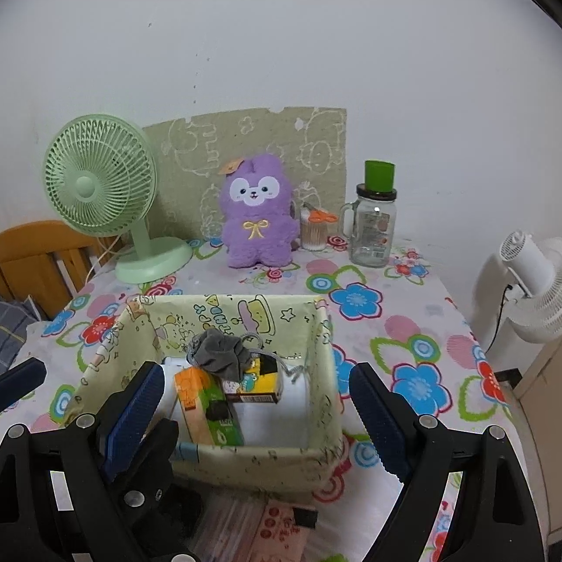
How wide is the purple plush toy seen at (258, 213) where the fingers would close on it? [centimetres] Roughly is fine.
Around 12cm across.
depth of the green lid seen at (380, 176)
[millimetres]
Around 368mm.
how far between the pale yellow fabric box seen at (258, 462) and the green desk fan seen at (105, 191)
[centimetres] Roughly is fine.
Close to 40cm.
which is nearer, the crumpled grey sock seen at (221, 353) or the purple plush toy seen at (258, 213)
I'd say the crumpled grey sock.
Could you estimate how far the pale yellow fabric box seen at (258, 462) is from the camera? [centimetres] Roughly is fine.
Roughly 13cm from the viewpoint.
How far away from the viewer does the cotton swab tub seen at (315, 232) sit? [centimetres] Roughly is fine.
Roughly 50cm from the viewpoint.
